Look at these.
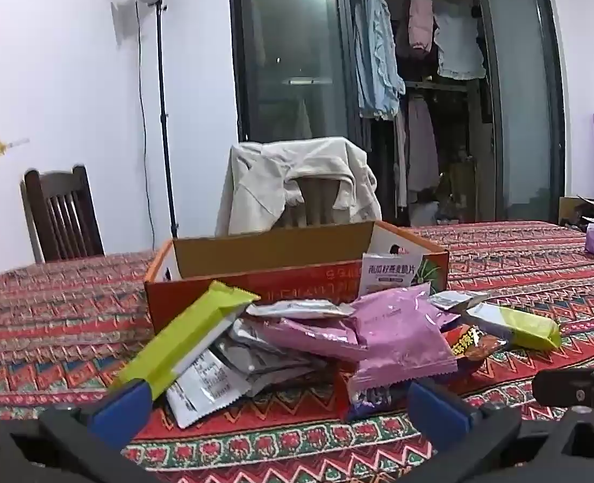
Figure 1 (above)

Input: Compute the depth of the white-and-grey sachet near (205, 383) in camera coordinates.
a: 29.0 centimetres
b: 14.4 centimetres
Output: a
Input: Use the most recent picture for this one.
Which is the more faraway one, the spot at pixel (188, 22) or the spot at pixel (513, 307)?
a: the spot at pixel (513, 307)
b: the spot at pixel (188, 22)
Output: b
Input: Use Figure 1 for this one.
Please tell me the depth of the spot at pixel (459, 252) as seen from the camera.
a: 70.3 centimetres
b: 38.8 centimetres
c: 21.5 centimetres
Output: a
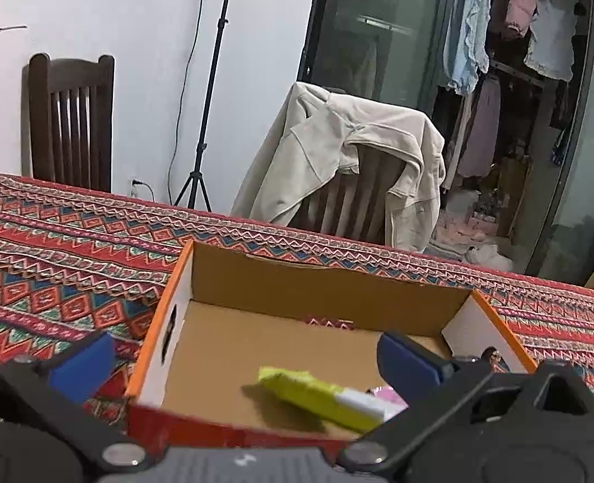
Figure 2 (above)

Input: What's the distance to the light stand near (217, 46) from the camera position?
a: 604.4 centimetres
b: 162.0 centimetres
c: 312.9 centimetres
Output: b
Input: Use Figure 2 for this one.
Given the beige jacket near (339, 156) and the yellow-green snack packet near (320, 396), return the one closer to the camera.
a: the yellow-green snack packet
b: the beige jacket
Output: a
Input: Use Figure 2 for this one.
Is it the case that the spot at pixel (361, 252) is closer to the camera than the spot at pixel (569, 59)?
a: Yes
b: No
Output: a
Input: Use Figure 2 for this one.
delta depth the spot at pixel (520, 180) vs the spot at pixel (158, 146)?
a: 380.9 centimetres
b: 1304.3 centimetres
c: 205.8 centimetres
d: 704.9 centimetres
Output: c
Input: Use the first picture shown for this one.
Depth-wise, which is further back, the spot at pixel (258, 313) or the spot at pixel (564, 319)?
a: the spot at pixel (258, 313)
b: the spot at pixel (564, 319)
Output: b
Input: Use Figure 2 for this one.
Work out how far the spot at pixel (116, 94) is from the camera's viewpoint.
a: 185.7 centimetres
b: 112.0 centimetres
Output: b
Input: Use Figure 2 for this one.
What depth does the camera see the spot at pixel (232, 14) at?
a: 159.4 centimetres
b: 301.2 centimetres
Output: a
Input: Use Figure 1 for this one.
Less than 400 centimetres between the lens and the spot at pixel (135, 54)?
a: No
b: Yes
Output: b
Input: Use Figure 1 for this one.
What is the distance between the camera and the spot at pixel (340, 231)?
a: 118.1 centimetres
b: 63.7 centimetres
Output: b
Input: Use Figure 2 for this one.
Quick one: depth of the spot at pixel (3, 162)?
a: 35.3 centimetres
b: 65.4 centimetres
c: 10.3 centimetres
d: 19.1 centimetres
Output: b
